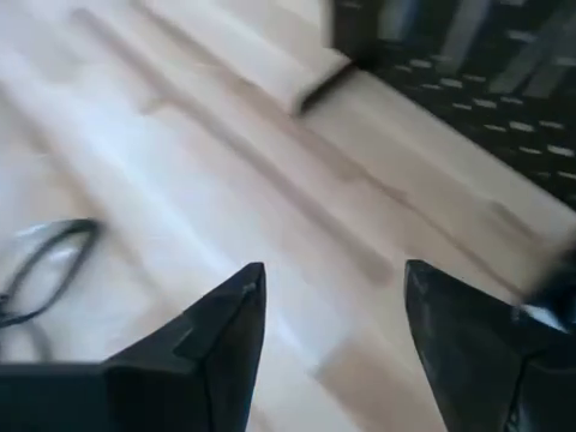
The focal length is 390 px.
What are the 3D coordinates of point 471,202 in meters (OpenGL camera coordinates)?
(0.132, 0.010, -0.275)

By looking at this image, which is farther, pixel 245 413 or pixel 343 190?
pixel 343 190

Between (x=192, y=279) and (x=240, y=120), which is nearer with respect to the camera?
(x=192, y=279)

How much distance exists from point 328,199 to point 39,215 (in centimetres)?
23.0

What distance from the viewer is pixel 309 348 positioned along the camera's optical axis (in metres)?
0.25

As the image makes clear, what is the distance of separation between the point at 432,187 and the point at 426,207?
17mm

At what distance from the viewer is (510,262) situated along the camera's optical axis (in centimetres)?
25.5

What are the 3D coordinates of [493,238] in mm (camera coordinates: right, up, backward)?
(142, -15, -263)

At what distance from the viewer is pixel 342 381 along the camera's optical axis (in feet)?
0.78

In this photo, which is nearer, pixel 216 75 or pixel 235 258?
pixel 235 258

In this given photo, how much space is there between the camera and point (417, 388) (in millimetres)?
232

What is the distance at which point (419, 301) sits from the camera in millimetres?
95

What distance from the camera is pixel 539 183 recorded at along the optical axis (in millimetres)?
253

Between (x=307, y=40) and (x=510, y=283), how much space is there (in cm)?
26.5

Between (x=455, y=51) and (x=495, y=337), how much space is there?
0.21 metres

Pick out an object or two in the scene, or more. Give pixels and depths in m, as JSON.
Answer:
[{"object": "peg board", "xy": [539, 85], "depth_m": 0.205}]

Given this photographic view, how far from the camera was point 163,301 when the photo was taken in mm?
272

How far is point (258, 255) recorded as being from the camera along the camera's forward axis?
0.28m
